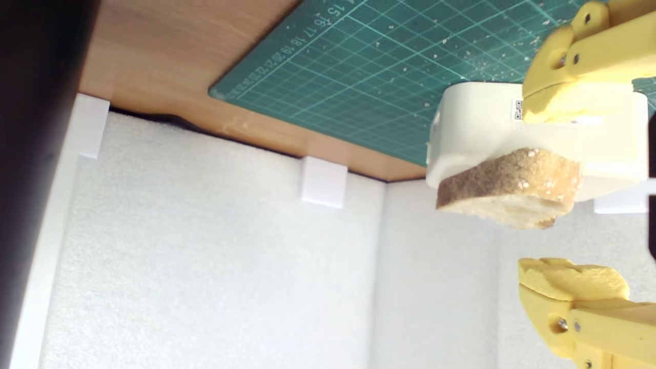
1. I want to know how far the spot at x=169, y=56 is from the camera. Give it in cm.
31.9
2. Is the spot at x=476, y=122 or is the bread at x=507, y=187 the farther one from the camera?
spot at x=476, y=122
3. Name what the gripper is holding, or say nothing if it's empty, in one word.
Nothing
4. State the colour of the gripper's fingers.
Yellow
5. Give the depth of the mat at x=369, y=66 relative to the camera. Give it in cm.
28.1
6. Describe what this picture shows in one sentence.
A piece of bread sticks out of a white, toaster-like appliance near a gripper's open fingers, with a green gridded mat on a wooden surface and a pale, white-walled area alongside.
